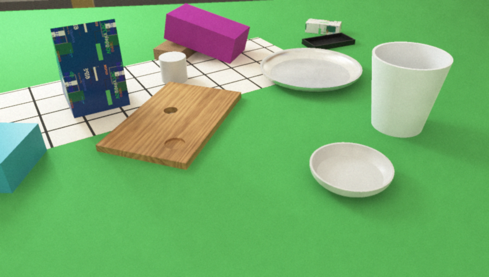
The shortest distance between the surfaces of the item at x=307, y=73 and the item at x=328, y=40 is 3.0 centimeters.
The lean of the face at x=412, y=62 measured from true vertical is 8 deg.
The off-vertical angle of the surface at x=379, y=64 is 8 deg.
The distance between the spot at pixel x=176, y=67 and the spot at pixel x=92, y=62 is 13.5 centimeters.
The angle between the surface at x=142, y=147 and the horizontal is 0 deg.
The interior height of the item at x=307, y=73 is 1.3 centimeters.
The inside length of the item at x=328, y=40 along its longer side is 8.7 centimeters.
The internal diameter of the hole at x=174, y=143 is 2.5 centimeters.
